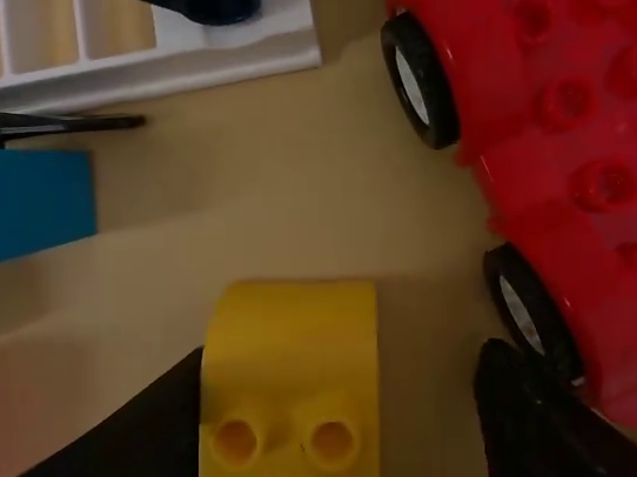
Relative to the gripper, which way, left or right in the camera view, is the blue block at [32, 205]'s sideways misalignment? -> Left
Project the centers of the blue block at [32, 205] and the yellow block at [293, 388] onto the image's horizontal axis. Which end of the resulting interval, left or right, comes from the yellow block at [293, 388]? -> Right
